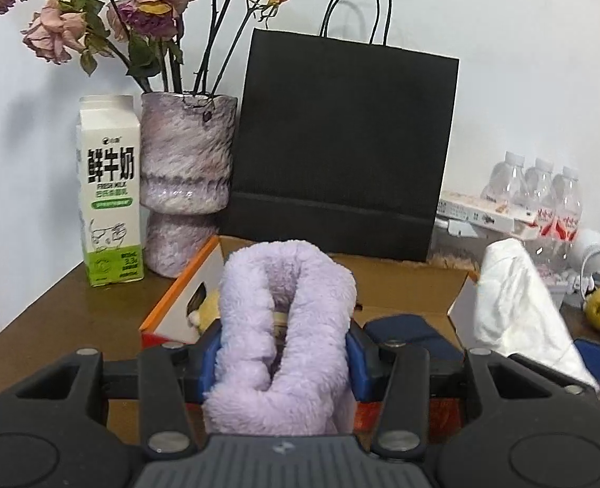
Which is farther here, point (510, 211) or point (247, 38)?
point (247, 38)

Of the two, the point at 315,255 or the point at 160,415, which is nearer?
the point at 160,415

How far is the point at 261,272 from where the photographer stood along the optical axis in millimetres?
145

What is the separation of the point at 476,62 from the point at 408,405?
586mm

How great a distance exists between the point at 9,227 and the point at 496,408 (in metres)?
0.803

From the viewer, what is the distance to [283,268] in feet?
0.480

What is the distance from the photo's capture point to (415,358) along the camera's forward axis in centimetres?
9.7

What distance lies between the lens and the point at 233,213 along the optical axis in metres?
0.473

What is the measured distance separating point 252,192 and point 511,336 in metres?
0.361

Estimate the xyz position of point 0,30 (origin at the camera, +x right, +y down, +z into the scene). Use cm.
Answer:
(-54.2, -38.4, 47.7)

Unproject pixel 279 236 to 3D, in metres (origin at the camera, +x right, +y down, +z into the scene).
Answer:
(-0.025, -0.009, 0.481)

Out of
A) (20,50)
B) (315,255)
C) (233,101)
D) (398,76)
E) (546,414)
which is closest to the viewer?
(546,414)

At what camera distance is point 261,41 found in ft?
1.360

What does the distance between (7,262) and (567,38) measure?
3.663 feet

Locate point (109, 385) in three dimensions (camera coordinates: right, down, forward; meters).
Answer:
(-0.050, 0.038, 0.090)

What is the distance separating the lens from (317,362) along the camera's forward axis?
0.110 metres

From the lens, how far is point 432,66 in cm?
40.6

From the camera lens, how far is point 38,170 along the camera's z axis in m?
0.567

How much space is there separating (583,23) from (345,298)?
0.705 metres

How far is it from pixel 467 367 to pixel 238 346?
66 mm

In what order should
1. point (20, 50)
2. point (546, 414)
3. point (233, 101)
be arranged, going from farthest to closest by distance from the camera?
1. point (20, 50)
2. point (233, 101)
3. point (546, 414)

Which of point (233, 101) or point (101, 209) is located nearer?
point (101, 209)

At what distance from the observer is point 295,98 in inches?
17.08
